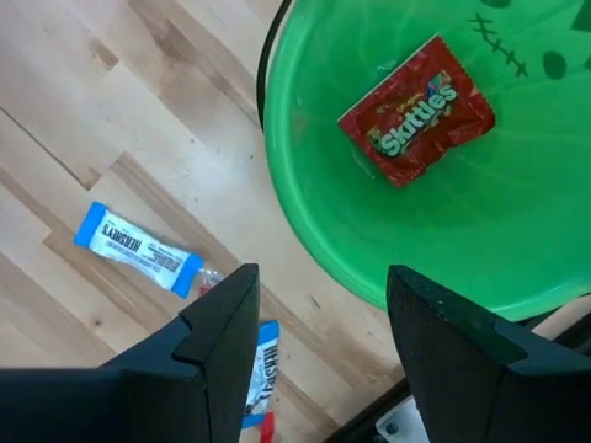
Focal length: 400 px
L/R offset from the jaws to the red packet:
right by 7 cm
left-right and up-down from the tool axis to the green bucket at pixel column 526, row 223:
right by 11 cm; down by 2 cm
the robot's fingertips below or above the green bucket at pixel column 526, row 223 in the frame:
below
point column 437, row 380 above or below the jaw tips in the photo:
below
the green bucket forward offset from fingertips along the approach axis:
10 cm
